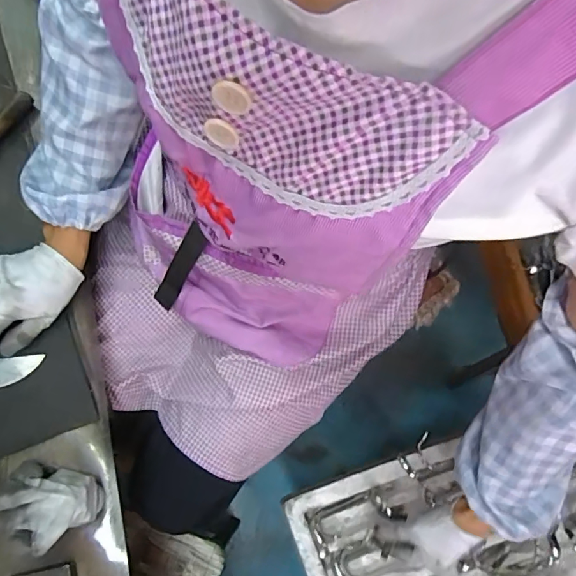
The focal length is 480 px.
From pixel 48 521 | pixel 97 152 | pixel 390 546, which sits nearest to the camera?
pixel 48 521

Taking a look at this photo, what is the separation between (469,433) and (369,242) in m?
0.318

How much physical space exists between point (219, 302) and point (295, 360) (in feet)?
0.358

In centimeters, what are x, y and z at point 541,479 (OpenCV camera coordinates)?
(23.7, 18.2, 45.9)

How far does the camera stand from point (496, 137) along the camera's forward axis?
0.732 ft

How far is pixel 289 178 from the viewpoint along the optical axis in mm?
268

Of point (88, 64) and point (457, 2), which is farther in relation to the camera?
point (88, 64)

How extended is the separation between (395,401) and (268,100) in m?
1.152

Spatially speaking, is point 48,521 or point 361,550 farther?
point 361,550

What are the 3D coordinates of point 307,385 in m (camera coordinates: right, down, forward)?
(0.021, 0.114, 0.546)

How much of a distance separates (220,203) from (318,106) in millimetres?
107

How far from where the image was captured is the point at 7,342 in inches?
18.01

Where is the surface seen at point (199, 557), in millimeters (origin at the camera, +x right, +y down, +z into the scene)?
(-155, 476, 772)

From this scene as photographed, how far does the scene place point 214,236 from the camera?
351mm

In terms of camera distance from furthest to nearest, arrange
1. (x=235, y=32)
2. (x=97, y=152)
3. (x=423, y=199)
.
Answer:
(x=97, y=152) → (x=423, y=199) → (x=235, y=32)

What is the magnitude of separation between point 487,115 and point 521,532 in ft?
1.412

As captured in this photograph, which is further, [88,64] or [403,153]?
[88,64]

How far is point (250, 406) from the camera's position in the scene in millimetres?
543

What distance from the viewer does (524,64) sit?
20.3 cm

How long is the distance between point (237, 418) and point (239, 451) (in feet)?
0.145

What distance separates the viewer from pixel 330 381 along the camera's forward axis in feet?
1.809

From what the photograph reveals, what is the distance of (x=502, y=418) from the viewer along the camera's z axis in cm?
45.2

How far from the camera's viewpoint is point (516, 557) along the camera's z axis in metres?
0.685
